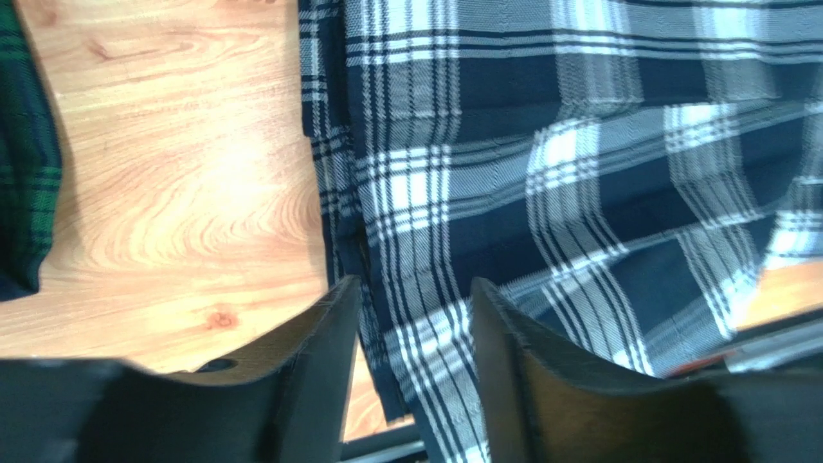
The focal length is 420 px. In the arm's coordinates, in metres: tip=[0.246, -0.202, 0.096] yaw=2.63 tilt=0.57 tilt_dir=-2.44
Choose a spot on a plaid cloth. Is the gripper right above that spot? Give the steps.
Plaid cloth: at (29, 148)
Spot straight below the gripper: (391, 237)
Offset right in the picture ≈ -0.152 m
Offset up in the picture ≈ 0.042 m
Picture right, in the arm's axes = (cos(yaw), sin(yaw)) = (cos(2.63), sin(2.63)) = (-0.872, 0.490)
Picture up, in the arm's axes = (-sin(yaw), cos(yaw)) = (-0.490, -0.872)
Move = offset right × picture right + offset up × picture up = -0.152 × (-0.872, 0.490) + 0.042 × (-0.490, -0.872) = (0.112, -0.111) m
Target = tip + move = (0.246, -0.202) + (0.112, -0.111) = (0.358, -0.313) m
Length of the move = √(0.112² + (-0.111)²) = 0.158 m
Lined up (within 0.02 m)? 0.158 ≥ 0.02, so no
